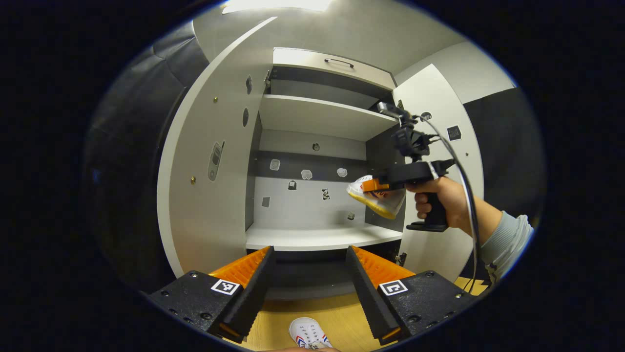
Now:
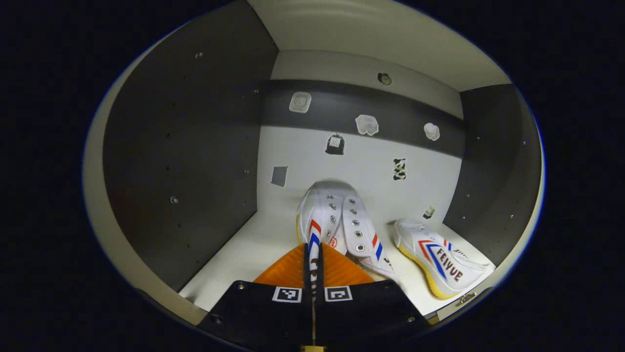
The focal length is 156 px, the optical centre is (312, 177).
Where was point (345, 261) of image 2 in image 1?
moved
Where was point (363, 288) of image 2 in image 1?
on the gripper
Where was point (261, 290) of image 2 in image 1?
on the gripper
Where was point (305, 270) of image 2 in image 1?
on the gripper
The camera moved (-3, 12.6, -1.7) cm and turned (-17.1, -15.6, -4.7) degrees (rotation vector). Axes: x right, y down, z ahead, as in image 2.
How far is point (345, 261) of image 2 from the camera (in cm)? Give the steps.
In image 1: it moved, so can't triangulate
Depth ≈ 10.1 cm
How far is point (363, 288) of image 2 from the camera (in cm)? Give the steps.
In image 1: it moves with the camera, so can't triangulate
Depth ≈ 5.9 cm
